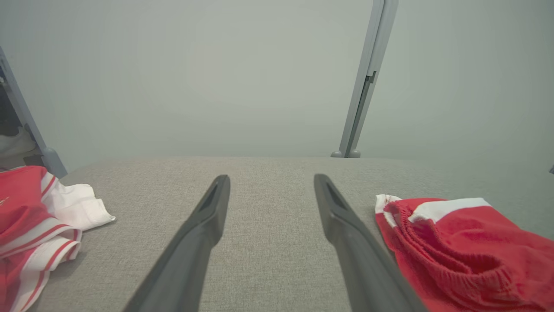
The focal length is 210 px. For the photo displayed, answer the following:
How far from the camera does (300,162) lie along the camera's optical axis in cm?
41.3

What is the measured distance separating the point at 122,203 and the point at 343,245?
31.4 cm

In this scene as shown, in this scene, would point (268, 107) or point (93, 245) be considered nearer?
point (93, 245)

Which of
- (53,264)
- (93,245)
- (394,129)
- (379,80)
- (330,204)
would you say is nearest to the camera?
(330,204)

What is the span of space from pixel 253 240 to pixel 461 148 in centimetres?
92.7

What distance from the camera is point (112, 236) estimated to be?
235 mm

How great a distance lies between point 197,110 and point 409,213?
23.99 inches

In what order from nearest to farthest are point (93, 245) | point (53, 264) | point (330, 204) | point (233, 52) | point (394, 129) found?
point (330, 204)
point (53, 264)
point (93, 245)
point (233, 52)
point (394, 129)

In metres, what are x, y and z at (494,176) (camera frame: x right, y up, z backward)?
(0.437, -0.019, -0.407)

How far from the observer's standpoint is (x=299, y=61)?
594 millimetres

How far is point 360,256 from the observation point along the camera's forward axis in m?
0.064

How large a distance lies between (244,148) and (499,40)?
2.799 ft

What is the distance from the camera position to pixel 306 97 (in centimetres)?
65.0

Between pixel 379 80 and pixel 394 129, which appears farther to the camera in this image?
pixel 394 129

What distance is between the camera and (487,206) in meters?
0.242

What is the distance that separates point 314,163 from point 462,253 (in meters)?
0.266

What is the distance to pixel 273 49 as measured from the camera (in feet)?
1.880

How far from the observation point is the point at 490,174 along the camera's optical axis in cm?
41.3

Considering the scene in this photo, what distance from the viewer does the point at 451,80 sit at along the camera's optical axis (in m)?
0.651

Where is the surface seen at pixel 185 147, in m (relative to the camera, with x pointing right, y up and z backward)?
(-0.300, 0.064, -0.703)

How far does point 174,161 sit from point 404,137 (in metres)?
0.746

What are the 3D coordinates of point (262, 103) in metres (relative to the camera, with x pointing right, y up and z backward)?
(-0.043, 0.191, -0.648)

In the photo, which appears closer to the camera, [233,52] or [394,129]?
[233,52]
